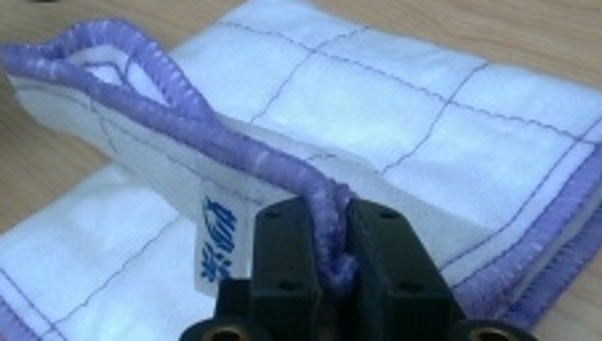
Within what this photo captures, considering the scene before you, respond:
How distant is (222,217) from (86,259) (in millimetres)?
73

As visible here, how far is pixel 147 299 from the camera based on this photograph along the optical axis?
0.159 m

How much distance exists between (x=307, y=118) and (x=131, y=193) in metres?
0.061

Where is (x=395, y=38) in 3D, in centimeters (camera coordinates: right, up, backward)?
(3.1, 4.3, -19.9)

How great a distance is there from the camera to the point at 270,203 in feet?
0.346

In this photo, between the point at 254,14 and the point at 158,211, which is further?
the point at 254,14

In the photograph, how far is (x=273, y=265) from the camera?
3.14 inches

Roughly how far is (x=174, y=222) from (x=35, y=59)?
0.062 meters

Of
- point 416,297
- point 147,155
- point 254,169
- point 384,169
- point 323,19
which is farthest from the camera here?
point 323,19

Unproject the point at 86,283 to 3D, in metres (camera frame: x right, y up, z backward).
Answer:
(-0.062, -0.033, -0.163)

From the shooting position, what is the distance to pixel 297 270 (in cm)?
7.8

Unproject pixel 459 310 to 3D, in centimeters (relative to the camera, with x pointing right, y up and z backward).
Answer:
(2.1, -1.9, -7.8)

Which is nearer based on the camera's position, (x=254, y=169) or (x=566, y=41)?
(x=254, y=169)

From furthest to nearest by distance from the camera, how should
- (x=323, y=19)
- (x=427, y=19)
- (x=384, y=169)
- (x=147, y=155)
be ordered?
1. (x=427, y=19)
2. (x=323, y=19)
3. (x=384, y=169)
4. (x=147, y=155)

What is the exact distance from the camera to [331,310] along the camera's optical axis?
0.091 m

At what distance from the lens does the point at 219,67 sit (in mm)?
200

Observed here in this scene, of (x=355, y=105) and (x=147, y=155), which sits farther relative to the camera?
(x=355, y=105)

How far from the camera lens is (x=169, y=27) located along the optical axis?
0.843 feet

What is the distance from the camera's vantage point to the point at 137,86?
0.443 ft

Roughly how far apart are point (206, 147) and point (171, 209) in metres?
0.074

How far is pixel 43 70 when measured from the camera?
138 millimetres

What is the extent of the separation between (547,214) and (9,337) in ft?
0.464

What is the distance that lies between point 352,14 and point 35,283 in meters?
0.159
